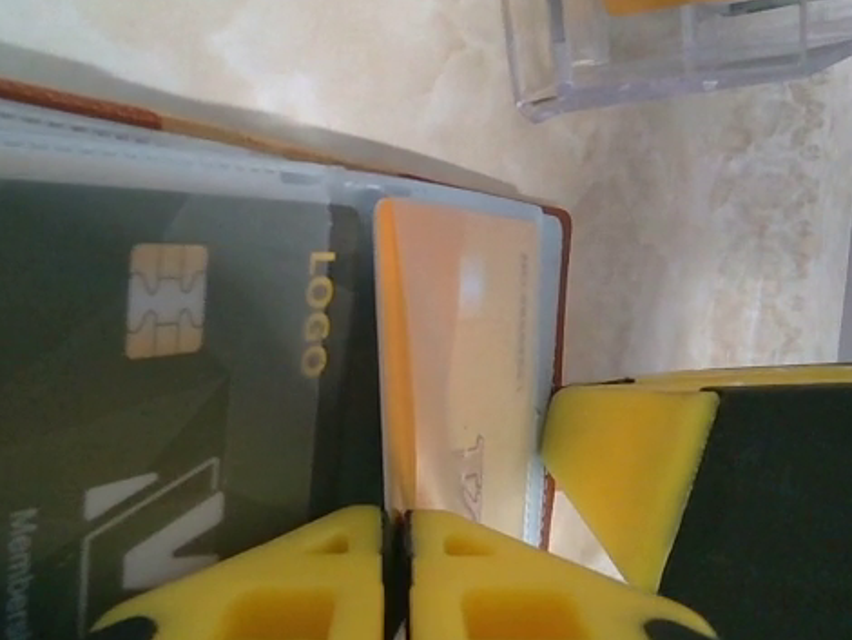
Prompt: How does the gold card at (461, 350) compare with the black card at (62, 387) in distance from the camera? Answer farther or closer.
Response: farther

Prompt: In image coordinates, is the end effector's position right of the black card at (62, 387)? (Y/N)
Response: Y

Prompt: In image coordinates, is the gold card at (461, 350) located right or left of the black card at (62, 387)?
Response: right

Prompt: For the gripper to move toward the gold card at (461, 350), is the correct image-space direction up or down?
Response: up

